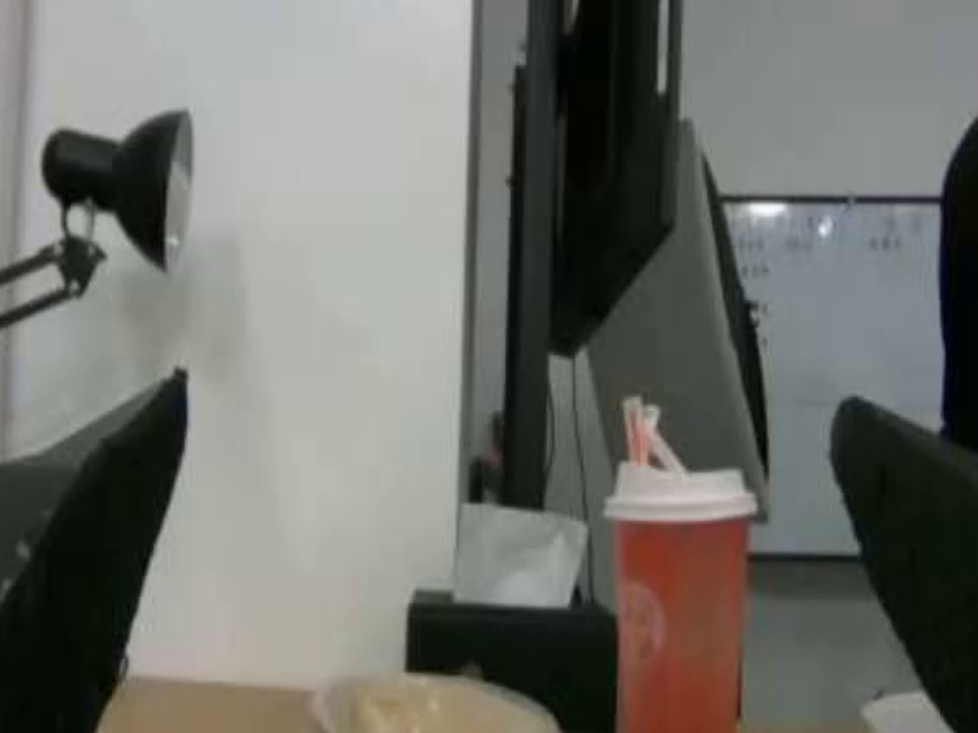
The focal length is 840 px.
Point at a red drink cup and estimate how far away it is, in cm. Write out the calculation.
Pixel: (680, 664)
Endpoints: (617, 651), (741, 660)
Size in the image = sqrt((741 - 617)^2 + (660 - 651)^2) = 124 px
Real size: about 7.1 cm
Distance = focal length * real size / size in the image = 840 * 7.1 / 124 = 48.1 cm
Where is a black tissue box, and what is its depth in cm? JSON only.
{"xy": [513, 651], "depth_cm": 79.3}
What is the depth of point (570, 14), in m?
1.168
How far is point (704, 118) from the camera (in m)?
3.077
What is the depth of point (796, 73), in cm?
306.1
